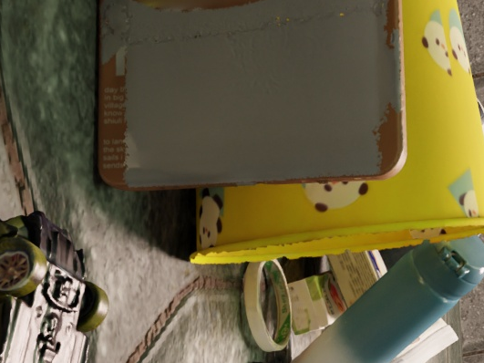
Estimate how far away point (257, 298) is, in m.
0.739
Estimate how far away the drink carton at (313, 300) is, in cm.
86.7
